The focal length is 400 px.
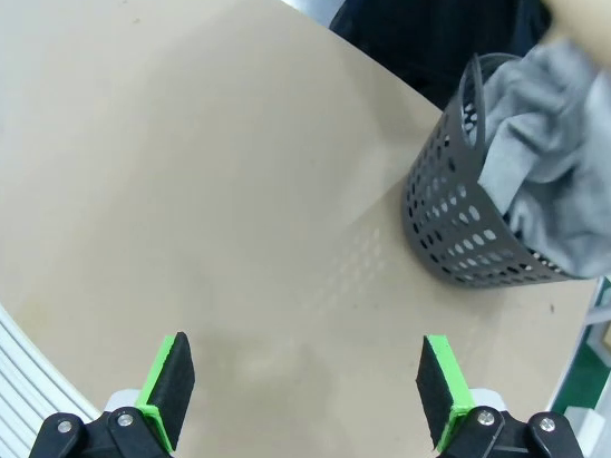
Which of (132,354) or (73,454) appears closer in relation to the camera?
(73,454)

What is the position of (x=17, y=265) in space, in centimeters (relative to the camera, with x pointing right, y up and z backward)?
(-34.0, -4.3, -39.0)

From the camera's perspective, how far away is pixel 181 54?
1.681 feet

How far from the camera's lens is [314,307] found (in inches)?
17.50

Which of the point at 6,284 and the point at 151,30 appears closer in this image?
the point at 6,284

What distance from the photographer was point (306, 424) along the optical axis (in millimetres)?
404

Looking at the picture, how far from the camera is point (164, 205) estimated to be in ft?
1.463

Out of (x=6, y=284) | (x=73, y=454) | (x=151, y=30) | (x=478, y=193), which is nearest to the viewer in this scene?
(x=73, y=454)

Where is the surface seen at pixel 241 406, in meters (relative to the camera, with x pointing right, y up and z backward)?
(-0.068, -0.188, -0.398)

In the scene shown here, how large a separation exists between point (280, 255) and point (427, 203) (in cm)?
17.2

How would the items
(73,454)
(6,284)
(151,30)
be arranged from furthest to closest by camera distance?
(151,30), (6,284), (73,454)

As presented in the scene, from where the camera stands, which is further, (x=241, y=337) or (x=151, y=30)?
(x=151, y=30)

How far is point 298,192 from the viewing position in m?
0.481

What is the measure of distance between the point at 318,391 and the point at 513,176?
11.74 inches

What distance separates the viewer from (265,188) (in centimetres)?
47.4

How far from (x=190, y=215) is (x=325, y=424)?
0.913 ft

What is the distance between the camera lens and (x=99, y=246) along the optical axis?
0.417m

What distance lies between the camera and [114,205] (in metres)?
0.434

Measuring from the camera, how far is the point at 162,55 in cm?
50.6

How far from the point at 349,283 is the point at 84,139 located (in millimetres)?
374

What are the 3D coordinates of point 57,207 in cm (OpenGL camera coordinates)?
(-29.6, 2.6, -42.0)

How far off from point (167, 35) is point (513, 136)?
1.598 ft

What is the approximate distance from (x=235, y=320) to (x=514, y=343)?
1.189ft
